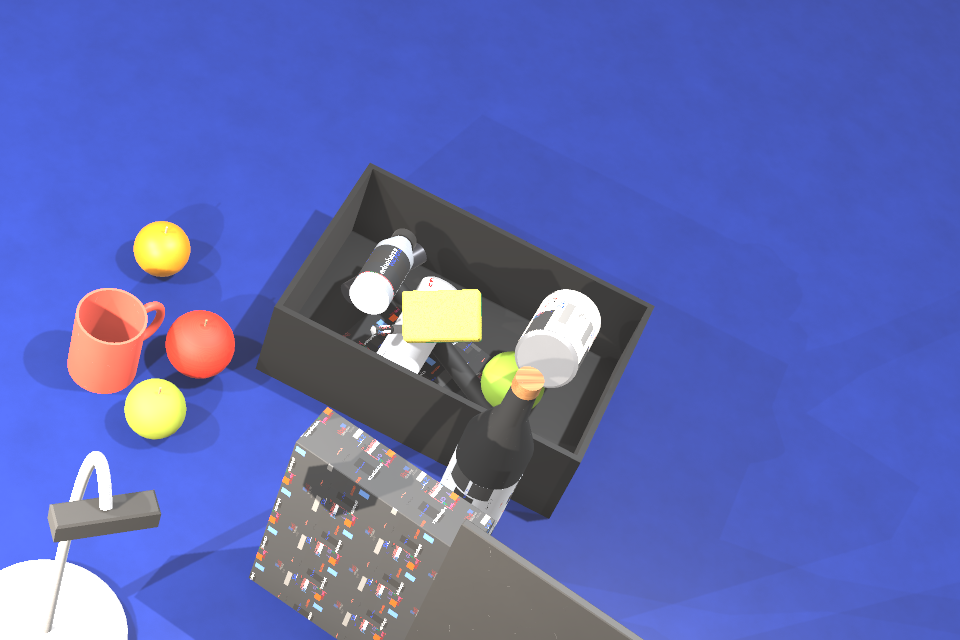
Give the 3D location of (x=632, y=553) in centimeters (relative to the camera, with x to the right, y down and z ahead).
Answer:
(17.5, 26.8, 224.3)

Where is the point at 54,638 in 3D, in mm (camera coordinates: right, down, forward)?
(-429, 321, 1971)

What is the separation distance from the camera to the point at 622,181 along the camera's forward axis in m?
2.599

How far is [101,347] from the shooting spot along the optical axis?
2115 mm

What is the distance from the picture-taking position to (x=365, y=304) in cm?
223.8

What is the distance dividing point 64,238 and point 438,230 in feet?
1.452

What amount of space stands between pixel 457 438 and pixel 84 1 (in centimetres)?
80.5

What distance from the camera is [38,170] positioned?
2.349 metres

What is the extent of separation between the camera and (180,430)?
2181mm

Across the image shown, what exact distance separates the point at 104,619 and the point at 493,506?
0.422 metres

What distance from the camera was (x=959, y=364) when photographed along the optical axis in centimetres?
256.1

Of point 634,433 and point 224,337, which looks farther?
point 634,433

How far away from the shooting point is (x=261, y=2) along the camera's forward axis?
8.601ft

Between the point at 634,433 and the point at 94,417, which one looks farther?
the point at 634,433

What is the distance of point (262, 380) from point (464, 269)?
300 mm

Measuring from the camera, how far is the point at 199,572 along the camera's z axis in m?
2.080

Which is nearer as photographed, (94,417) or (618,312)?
(94,417)
